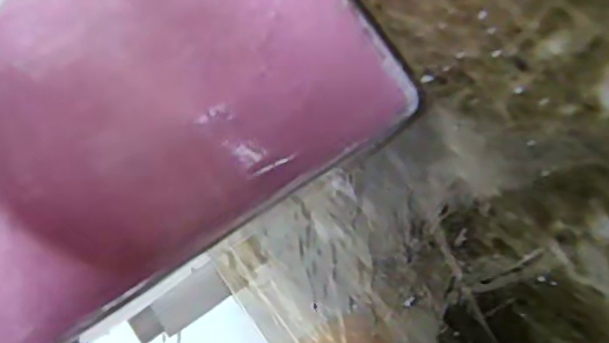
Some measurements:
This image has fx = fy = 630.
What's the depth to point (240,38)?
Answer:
104 mm
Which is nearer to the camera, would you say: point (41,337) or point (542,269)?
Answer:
point (41,337)
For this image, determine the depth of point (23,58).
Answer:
90 mm
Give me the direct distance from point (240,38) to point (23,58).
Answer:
35 mm
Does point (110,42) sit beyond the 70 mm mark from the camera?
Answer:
yep
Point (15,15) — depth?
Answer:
91 mm
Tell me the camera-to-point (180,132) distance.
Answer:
96 mm
